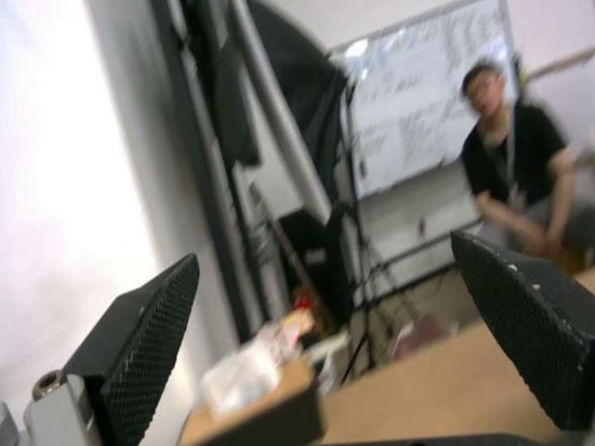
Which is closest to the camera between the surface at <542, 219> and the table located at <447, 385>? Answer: The table located at <447, 385>, by the look of it.
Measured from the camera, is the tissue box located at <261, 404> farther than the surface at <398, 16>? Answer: No.
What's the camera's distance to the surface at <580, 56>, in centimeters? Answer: I'd say 224.7 cm.
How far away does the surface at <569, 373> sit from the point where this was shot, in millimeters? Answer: That's 67 mm.
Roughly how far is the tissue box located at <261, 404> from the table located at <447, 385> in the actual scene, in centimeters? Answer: Around 32.2 cm.
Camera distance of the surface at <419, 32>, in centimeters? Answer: Estimated at 240.5 cm.
